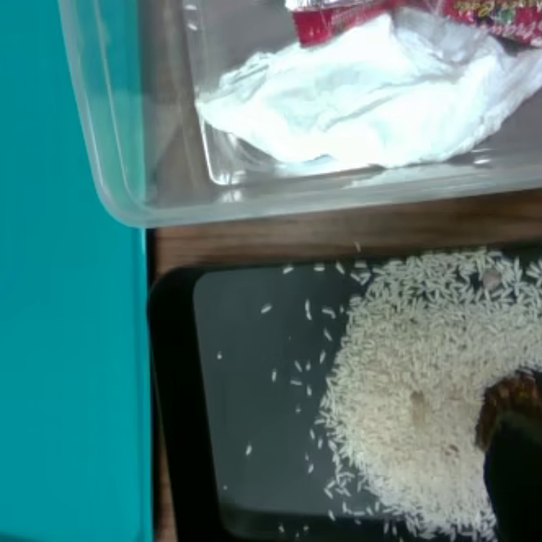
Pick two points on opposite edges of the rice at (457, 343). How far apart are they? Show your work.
Actual size ≈ 14.9 cm
Opposite edges: (382, 503), (499, 258)
Apparent size = √((499 - 382)² + (503 - 258)²) = 272 px
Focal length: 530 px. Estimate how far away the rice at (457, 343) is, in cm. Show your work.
Distance = focal length × actual size / apparent size = 530 × 14.9 / 272 = 29.0 cm
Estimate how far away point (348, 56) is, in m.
0.247
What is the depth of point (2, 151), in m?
0.344
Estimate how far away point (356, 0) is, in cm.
22.6
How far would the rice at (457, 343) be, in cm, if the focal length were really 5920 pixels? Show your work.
Distance = focal length × actual size / apparent size = 5920 × 14.9 / 272 = 324.3 cm
